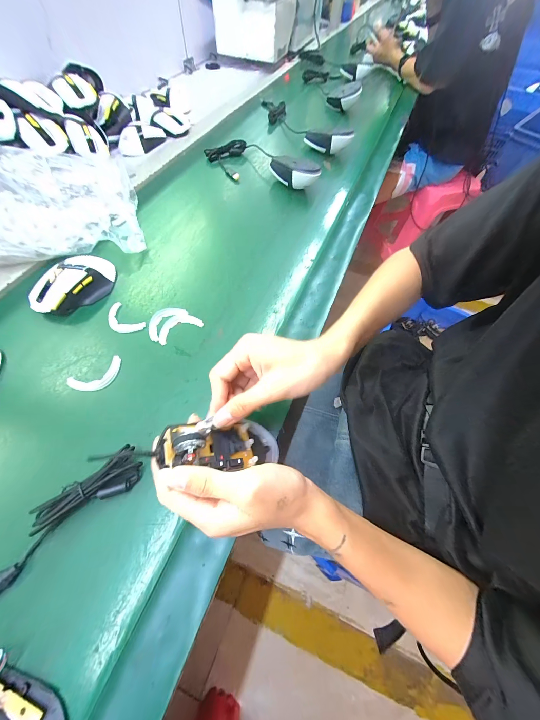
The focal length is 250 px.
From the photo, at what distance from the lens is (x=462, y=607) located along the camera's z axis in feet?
0.711

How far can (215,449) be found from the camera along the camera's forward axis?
0.229 m

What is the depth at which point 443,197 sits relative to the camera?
1.068 m

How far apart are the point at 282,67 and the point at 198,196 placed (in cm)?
79.7

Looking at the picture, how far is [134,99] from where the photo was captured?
60.5 cm

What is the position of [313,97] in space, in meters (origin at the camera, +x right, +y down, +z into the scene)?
(0.138, -0.824, 0.794)

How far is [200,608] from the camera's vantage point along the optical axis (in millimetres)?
216

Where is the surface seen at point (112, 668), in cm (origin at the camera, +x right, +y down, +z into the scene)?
(-12.6, 24.7, 20.2)

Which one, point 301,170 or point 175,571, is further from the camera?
point 301,170

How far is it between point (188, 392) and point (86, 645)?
0.230 m

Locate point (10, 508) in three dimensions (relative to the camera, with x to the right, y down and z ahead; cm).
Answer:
(-25.5, 14.6, 24.8)

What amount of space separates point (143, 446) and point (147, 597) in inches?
5.21

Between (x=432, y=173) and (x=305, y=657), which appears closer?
(x=305, y=657)

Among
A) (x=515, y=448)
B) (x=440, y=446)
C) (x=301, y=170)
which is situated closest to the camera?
(x=515, y=448)

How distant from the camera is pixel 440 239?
29.6 centimetres

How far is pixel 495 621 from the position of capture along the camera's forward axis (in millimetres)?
214

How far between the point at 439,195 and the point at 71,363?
54.87 inches

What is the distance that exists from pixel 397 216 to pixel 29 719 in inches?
77.35

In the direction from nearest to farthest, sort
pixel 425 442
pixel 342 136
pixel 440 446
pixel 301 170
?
1. pixel 440 446
2. pixel 425 442
3. pixel 301 170
4. pixel 342 136

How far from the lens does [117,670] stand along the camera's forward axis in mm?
202

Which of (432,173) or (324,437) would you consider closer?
(324,437)

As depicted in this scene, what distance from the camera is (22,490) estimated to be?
256mm

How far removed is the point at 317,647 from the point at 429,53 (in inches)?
69.48
